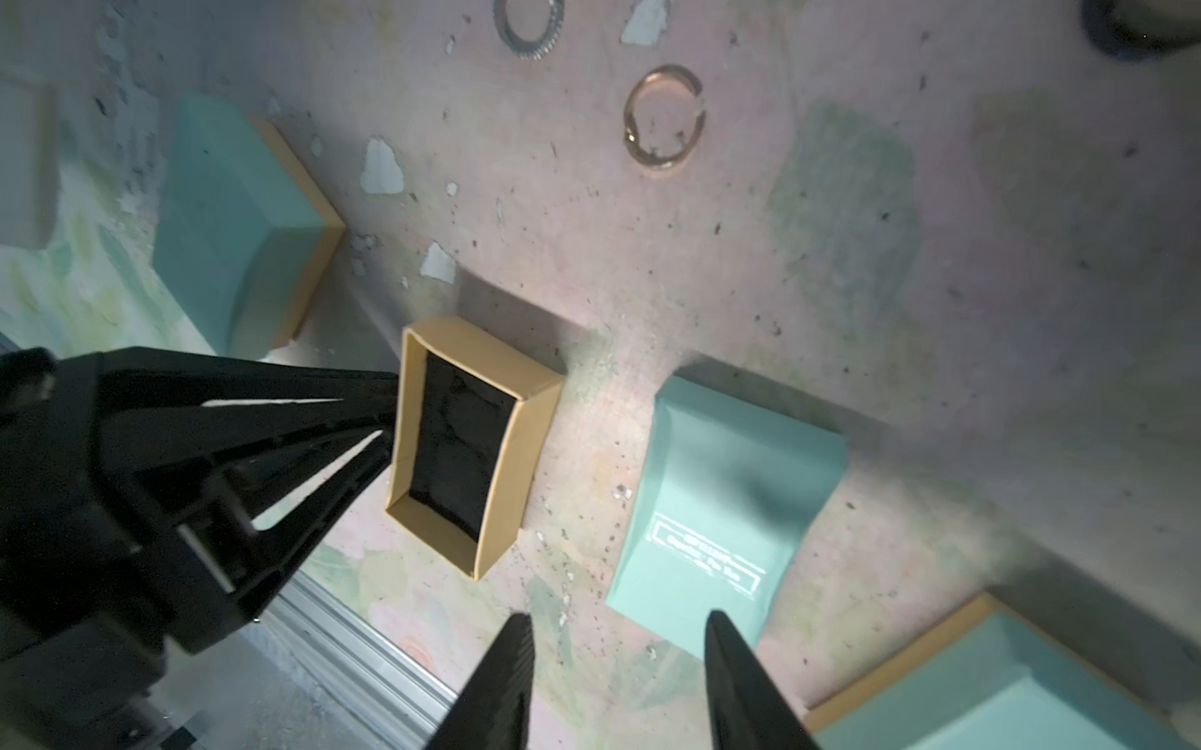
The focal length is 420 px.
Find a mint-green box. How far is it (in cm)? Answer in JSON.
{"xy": [728, 506], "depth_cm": 11.8}
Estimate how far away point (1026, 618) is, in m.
0.11
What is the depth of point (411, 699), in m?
0.27
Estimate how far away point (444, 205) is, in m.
0.14
